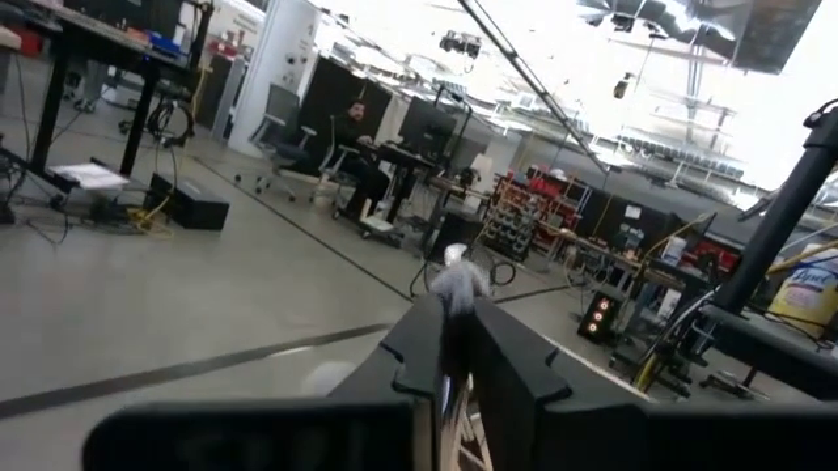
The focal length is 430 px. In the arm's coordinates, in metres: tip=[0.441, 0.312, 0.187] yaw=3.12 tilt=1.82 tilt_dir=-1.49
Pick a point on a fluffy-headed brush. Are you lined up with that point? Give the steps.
Fluffy-headed brush: at (457, 278)
Going straight down, the gripper lands at: (462, 313)
Gap right in the image ≈ -0.005 m
Gap up in the image ≈ -0.003 m
Image right, in the arm's axes = (cos(yaw), sin(yaw)) = (cos(3.12), sin(3.12)) = (-1.000, 0.022)
Image up, in the arm's axes = (-sin(yaw), cos(yaw)) = (-0.022, -1.000)
Move = gap right × image right + gap up × image up = -0.005 × (-1.000, 0.022) + (-0.003) × (-0.022, -1.000) = (0.005, 0.003) m
Target = tip + move = (0.441, 0.312) + (0.005, 0.003) = (0.446, 0.315) m
Length of the move = √(0.005² + 0.003²) = 0.006 m
Lined up (within 0.02 m)? 0.006 < 0.02, so yes
